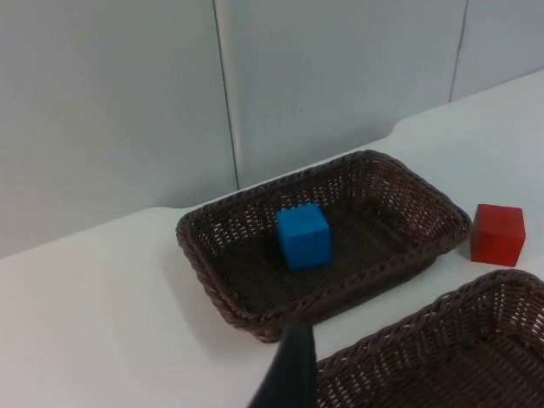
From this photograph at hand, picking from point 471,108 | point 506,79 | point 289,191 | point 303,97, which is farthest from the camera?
point 506,79

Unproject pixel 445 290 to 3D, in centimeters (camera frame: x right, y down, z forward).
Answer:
(19.2, 9.6, 58.7)

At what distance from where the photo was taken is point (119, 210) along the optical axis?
27.98 inches

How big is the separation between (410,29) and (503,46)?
22.3 centimetres

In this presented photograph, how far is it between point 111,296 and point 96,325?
0.04 meters

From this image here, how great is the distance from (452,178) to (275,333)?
0.37 meters

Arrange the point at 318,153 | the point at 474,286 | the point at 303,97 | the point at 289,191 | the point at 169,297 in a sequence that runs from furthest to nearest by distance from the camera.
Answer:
the point at 318,153 > the point at 303,97 > the point at 289,191 > the point at 169,297 > the point at 474,286

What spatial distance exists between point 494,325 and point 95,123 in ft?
1.60

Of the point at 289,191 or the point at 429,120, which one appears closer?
the point at 289,191

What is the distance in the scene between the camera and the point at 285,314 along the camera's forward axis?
1.593ft

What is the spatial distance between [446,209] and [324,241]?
14.3cm

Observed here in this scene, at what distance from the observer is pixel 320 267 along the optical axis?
601 millimetres

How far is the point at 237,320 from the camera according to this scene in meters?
0.48

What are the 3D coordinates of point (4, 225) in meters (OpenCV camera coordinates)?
(-0.321, 0.026, 0.644)

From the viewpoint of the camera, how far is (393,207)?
0.66 metres

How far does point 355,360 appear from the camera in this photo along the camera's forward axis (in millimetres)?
458

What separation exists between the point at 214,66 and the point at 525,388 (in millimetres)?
485

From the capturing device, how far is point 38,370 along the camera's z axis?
1.766ft

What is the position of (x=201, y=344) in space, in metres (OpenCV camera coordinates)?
(-0.073, 0.146, 0.551)

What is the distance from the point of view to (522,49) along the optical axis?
3.034 feet

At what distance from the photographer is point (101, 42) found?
0.58 meters

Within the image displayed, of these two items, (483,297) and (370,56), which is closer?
(483,297)

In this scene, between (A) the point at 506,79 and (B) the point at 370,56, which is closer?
(B) the point at 370,56
